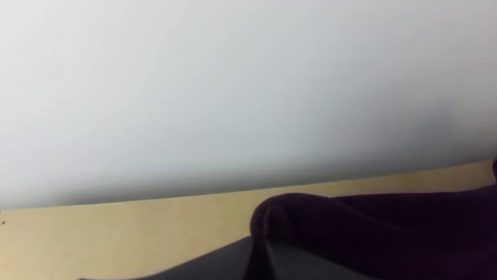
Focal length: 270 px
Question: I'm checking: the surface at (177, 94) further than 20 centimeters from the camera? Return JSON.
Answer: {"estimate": true}

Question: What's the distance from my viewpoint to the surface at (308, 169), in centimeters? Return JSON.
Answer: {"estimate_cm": 44.6}

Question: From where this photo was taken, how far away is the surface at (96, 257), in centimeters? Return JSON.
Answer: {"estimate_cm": 22.1}

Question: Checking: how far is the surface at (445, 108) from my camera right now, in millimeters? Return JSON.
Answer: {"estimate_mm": 422}

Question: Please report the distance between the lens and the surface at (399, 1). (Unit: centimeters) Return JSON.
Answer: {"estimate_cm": 32.0}

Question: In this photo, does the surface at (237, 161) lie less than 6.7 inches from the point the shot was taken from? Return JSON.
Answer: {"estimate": false}

